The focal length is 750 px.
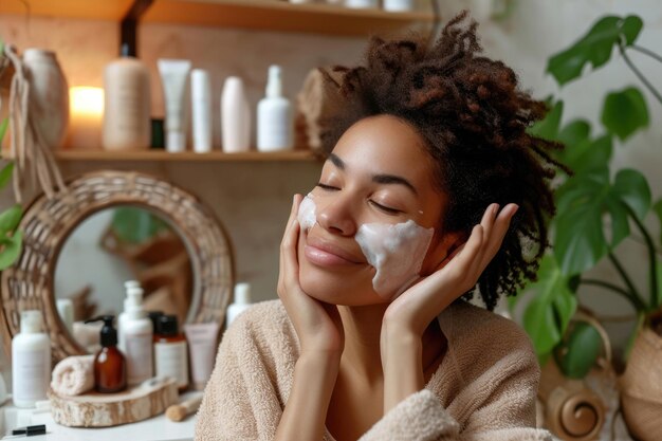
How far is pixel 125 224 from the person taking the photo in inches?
57.6

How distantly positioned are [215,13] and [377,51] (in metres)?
0.57

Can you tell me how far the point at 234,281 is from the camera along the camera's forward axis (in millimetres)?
1507

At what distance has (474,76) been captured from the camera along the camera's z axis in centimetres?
92

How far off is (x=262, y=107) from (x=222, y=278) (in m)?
0.35

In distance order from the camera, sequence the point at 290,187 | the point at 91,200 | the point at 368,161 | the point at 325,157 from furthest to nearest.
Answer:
the point at 290,187 > the point at 91,200 > the point at 325,157 > the point at 368,161

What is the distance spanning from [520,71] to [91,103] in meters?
0.96

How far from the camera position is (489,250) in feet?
3.05

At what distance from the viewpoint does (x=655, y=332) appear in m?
1.48

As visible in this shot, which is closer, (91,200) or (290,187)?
(91,200)

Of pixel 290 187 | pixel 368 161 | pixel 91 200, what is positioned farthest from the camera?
pixel 290 187

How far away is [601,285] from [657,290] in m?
0.15

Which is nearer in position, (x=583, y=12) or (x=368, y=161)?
(x=368, y=161)

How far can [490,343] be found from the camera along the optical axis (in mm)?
1019

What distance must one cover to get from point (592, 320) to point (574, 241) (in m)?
0.24

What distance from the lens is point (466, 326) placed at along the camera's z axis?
1.04m

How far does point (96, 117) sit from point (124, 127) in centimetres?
13

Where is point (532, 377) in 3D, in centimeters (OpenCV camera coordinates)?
(26, 20, 98)

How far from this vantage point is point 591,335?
1.56 metres

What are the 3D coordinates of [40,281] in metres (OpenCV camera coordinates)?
(-0.54, 0.11, 1.39)

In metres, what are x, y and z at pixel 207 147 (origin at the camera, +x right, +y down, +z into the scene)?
(-0.24, -0.14, 1.47)

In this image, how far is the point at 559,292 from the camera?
1495 mm
